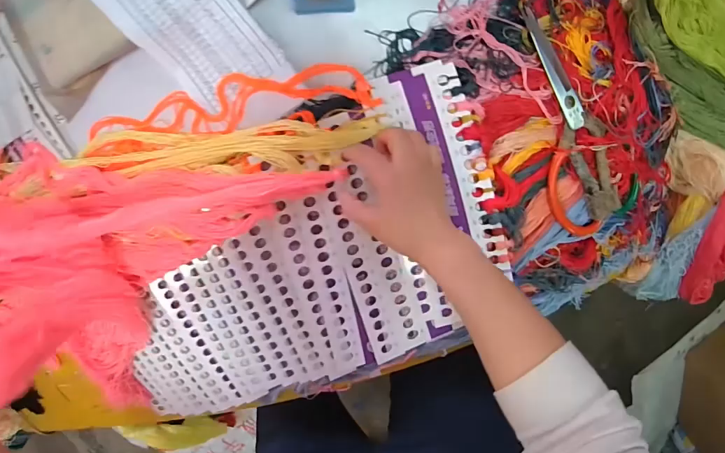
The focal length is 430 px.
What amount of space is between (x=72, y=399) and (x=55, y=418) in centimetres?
9.2

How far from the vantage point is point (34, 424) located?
0.58m

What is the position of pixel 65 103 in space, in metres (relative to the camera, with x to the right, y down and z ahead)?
(-0.318, -0.130, 0.370)

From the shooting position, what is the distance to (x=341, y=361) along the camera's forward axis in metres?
0.42

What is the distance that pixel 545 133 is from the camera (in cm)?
38.6

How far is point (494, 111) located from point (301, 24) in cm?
19.9

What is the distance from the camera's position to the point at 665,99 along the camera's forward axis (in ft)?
1.09

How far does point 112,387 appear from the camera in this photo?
497 mm

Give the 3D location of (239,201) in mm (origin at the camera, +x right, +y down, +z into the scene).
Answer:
(-114, -23, 389)

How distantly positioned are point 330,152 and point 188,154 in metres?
0.14

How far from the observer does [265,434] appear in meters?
0.59

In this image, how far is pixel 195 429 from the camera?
3.428 ft

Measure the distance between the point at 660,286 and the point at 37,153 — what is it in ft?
2.56

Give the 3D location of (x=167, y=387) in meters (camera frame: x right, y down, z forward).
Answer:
(-0.244, 0.219, 0.496)

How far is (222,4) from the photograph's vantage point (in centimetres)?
34.5

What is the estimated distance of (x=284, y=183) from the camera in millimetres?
390
